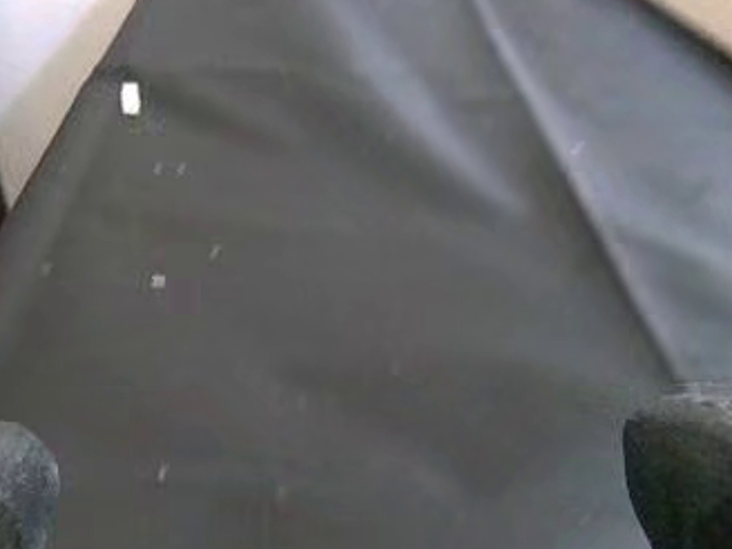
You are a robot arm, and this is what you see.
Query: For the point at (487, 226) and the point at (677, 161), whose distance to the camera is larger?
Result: the point at (677, 161)
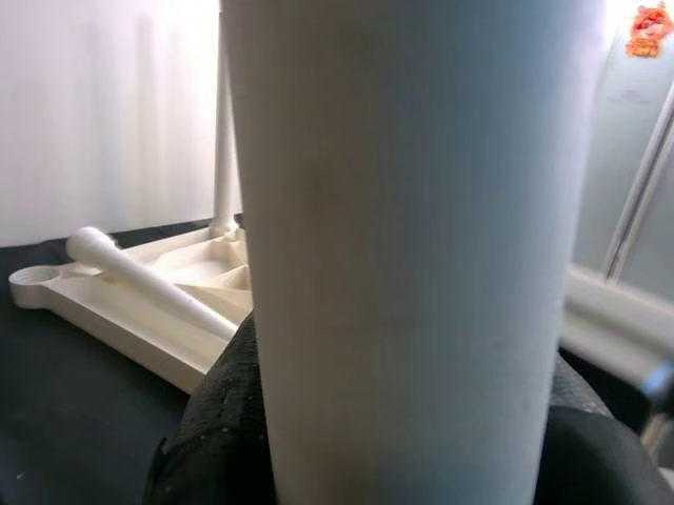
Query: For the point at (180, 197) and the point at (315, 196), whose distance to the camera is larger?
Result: the point at (180, 197)
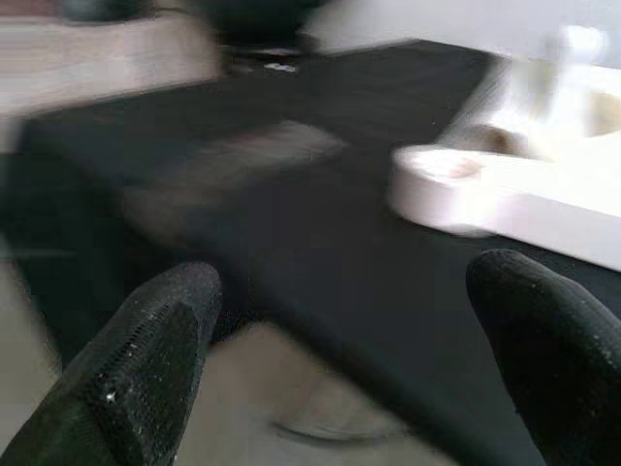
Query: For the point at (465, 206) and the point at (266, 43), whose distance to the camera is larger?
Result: the point at (266, 43)
